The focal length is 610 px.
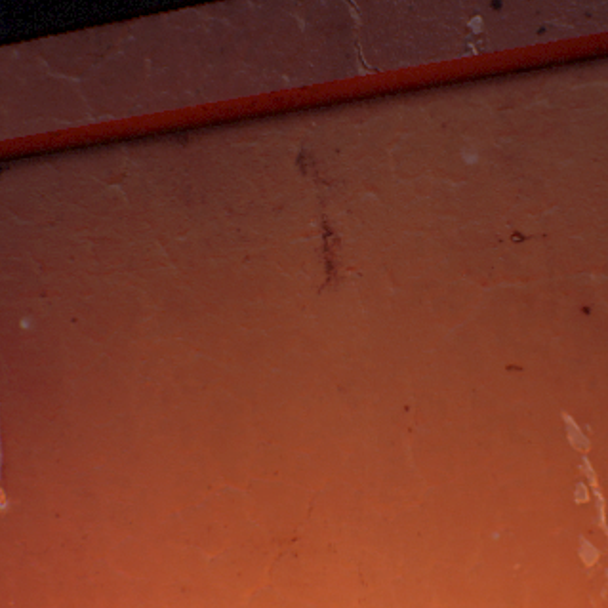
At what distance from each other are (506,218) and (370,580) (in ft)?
3.90

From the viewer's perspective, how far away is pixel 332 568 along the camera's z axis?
2026 millimetres

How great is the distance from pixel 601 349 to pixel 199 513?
1.37m

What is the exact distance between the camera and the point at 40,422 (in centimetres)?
228

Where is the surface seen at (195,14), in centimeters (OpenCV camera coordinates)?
(-29, -78, 161)

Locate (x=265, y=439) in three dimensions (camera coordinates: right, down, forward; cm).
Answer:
(-10, 41, 203)

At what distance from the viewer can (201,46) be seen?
162cm

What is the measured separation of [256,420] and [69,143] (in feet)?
3.43

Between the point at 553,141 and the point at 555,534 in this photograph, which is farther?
the point at 555,534

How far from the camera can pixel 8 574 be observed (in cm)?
239

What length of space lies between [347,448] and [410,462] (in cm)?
20

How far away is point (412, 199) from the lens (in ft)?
5.84

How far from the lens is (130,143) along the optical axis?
203 centimetres

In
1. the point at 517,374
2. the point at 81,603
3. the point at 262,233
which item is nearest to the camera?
the point at 517,374

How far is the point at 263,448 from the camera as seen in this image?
204 cm

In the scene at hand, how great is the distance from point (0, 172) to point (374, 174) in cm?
129

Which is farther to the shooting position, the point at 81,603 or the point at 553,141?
the point at 81,603

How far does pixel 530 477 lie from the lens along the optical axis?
179cm

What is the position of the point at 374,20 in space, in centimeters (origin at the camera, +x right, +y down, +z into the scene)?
(18, -73, 147)

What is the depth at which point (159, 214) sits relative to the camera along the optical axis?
2039mm

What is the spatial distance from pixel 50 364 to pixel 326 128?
1.23 meters

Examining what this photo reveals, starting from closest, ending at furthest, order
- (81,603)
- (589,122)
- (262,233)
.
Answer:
(589,122) → (262,233) → (81,603)

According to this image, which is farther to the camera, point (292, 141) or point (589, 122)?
point (292, 141)
